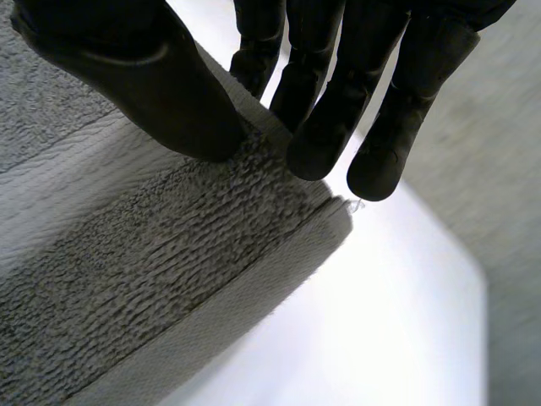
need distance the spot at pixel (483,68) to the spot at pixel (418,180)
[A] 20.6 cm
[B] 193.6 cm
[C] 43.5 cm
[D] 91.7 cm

A

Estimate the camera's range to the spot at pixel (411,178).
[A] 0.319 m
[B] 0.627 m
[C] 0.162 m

B

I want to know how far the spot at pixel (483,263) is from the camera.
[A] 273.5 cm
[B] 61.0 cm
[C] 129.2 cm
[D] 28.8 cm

B

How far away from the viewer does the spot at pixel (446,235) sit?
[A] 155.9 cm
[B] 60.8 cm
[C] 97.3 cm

B

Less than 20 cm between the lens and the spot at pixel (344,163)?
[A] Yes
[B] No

B

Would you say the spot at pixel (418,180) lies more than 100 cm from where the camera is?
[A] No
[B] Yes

A

